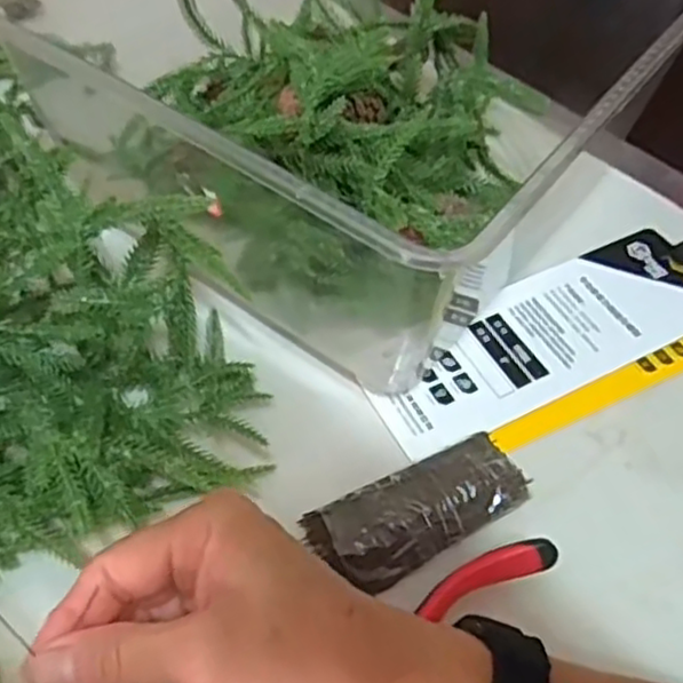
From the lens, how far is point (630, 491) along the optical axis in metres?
0.390

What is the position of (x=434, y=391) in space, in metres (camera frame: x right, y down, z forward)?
(0.050, 0.028, 0.419)

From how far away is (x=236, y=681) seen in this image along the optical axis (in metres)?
0.219

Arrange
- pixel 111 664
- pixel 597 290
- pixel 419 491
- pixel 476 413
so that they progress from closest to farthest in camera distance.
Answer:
pixel 111 664
pixel 419 491
pixel 476 413
pixel 597 290

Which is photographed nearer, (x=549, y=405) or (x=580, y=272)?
(x=549, y=405)

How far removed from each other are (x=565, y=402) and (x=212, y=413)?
0.191 metres

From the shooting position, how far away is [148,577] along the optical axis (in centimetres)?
24.8

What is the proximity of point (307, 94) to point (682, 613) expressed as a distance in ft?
1.029

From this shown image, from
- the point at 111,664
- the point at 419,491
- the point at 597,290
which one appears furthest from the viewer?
the point at 597,290

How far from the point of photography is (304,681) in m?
0.221

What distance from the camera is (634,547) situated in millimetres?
374

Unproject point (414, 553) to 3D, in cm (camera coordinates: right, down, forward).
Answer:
(3.3, 9.8, 35.1)

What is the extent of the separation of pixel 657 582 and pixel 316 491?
16.6cm

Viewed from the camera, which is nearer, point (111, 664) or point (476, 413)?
point (111, 664)

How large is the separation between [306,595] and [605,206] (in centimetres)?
37.5

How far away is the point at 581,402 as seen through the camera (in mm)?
422

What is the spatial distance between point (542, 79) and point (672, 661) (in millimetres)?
383

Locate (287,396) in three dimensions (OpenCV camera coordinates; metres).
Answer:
(-0.030, 0.030, 0.418)

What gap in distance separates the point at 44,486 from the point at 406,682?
0.620 ft

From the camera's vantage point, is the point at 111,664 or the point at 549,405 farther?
the point at 549,405

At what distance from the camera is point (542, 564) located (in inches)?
13.66

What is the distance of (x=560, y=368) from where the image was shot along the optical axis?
1.416 ft

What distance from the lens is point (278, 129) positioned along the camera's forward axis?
0.413m
